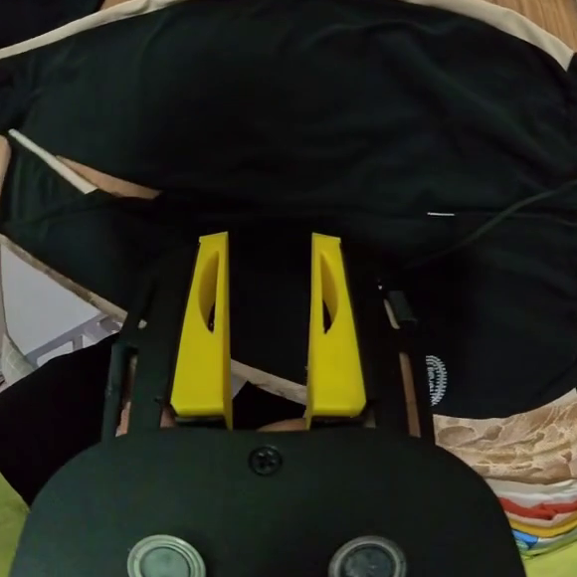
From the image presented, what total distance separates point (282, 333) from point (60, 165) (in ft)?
1.602

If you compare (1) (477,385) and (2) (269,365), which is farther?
(2) (269,365)

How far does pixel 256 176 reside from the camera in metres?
0.279

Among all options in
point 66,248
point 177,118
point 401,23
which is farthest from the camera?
point 66,248

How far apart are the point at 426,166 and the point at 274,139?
164 mm

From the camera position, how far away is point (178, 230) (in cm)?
31.5

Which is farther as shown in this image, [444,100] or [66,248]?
[66,248]

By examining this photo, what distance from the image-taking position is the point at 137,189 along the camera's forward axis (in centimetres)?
33.5

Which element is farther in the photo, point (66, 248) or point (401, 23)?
point (66, 248)

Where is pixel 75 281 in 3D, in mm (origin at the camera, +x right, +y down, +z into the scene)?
(-374, -2, 400)

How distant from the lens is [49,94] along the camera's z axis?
0.343 metres

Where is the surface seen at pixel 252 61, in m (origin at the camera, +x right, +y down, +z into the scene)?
(-0.041, -0.272, 0.260)

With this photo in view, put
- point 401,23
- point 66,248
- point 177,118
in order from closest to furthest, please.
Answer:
point 401,23, point 177,118, point 66,248

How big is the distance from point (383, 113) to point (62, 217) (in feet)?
1.702

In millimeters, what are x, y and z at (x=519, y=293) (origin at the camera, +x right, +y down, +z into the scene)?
(235, 14, 228)

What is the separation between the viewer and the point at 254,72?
0.864 ft

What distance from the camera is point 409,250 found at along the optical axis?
0.257 m

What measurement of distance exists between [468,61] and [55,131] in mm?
675

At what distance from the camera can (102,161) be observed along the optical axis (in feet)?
1.109

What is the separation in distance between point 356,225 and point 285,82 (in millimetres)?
185

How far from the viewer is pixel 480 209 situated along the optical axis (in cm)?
23.4

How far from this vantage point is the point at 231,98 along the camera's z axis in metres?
0.276

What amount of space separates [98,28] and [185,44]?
253 millimetres
